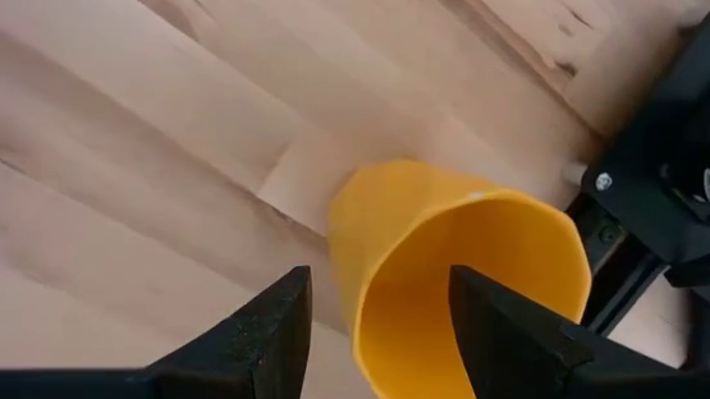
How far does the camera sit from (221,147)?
19.3 cm

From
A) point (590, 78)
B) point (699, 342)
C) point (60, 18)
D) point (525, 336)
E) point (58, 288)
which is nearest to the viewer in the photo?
point (525, 336)

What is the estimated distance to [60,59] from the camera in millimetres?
171

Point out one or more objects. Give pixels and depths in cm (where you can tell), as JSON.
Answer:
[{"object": "orange-yellow ceramic mug", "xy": [418, 297]}, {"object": "rail", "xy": [669, 220], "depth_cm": 23.7}]

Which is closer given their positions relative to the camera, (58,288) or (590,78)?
(58,288)

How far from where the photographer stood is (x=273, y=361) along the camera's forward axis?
0.217 feet

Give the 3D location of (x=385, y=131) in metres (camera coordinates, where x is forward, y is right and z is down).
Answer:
(0.207, 0.015, -0.034)

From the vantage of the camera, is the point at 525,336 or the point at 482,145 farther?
the point at 482,145

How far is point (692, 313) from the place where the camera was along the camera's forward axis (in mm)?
275

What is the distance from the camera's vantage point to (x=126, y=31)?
0.569 feet

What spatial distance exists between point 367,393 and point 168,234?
14.9cm

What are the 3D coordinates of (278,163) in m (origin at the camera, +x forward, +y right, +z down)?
(0.200, -0.037, -0.017)

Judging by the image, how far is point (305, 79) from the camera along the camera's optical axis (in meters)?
0.193

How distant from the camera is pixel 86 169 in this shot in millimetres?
184

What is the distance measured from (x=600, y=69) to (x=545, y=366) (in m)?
0.208

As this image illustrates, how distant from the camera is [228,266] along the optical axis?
0.209 m

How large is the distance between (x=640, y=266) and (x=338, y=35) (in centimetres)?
21.3

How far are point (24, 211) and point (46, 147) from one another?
32 mm
